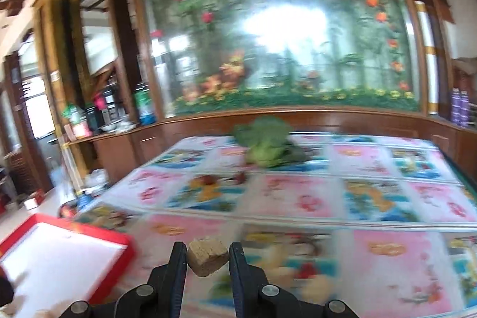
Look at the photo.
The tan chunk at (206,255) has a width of 0.8in.
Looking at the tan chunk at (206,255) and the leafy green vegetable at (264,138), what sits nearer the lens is the tan chunk.
